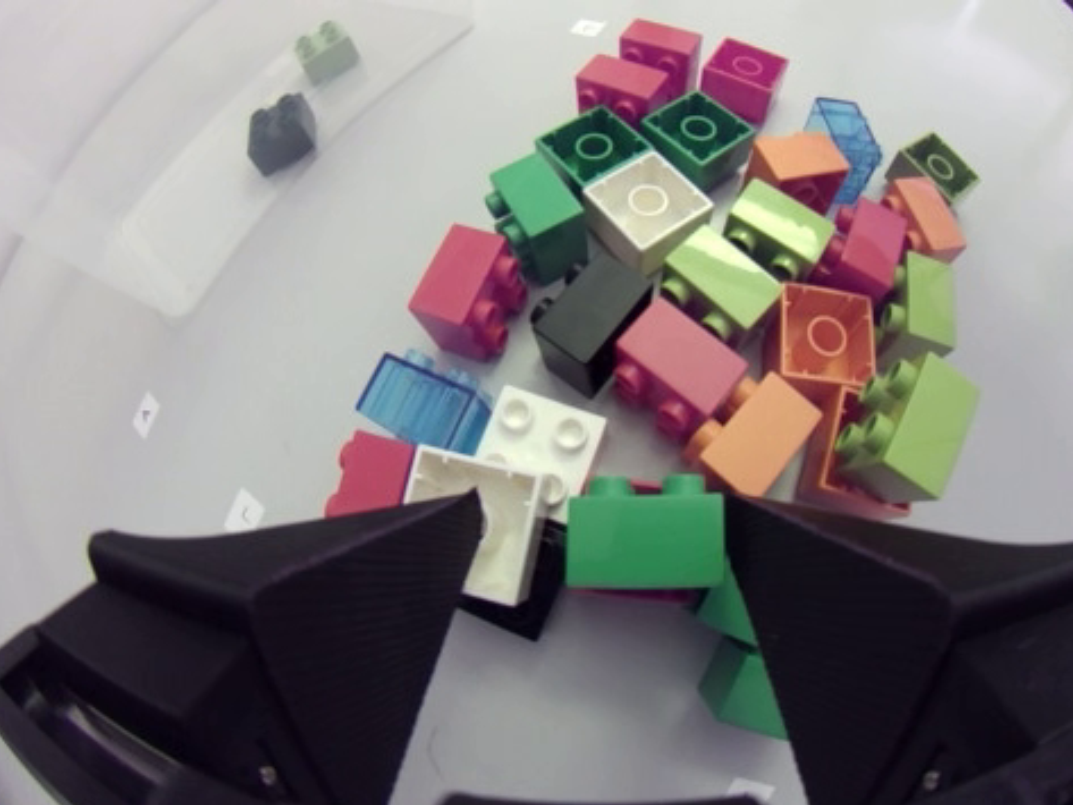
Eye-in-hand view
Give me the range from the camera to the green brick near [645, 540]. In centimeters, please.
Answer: 9.7 cm
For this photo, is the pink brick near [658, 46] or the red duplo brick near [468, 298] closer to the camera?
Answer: The red duplo brick
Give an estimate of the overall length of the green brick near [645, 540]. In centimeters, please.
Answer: 3.1 cm
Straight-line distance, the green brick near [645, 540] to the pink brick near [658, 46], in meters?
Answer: 0.187 m
